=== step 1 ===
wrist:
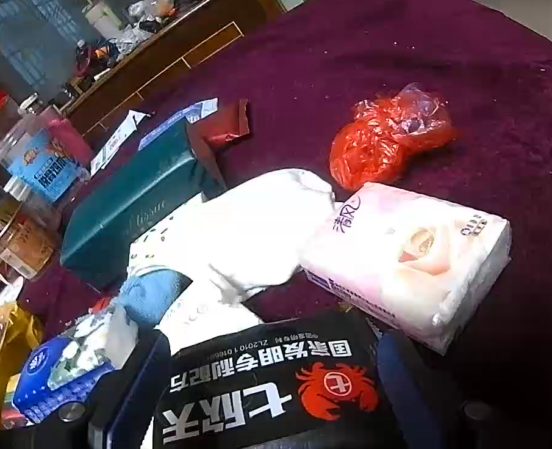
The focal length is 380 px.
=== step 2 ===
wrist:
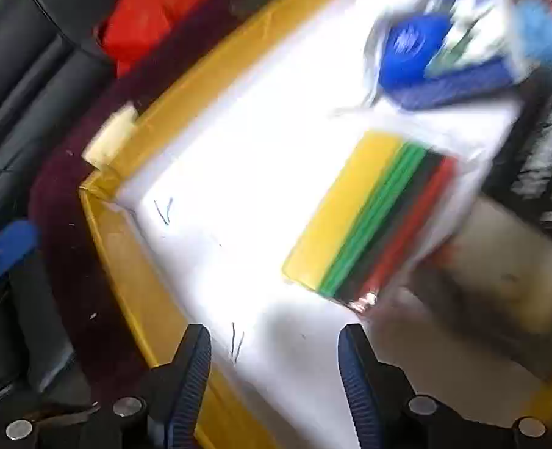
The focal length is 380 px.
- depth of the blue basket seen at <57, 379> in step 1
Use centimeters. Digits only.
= 15.7
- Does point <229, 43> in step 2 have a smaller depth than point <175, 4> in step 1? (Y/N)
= Y.
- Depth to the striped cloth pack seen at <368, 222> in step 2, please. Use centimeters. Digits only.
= 15.8
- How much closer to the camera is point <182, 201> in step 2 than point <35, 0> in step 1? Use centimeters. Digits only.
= 95.6
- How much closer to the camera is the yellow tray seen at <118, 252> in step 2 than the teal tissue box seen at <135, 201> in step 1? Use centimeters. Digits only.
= 7.1
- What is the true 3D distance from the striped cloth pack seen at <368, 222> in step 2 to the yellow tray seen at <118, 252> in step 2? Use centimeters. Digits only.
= 12.9
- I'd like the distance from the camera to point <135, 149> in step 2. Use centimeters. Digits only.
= 21.8
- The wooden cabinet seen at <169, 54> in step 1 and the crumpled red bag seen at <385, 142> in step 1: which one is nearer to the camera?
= crumpled red bag
